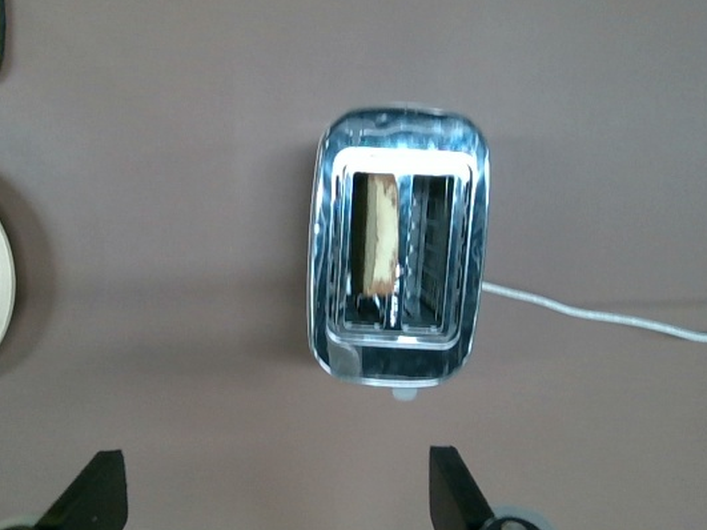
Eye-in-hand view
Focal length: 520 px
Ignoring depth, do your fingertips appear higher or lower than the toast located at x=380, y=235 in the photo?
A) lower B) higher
A) lower
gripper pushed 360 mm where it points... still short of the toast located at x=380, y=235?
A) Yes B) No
B) No
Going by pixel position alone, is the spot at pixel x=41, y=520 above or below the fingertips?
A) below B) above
A) below
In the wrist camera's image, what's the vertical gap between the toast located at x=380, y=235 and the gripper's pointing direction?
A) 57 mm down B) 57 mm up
B) 57 mm up
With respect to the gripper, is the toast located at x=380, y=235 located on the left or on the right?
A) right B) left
A) right
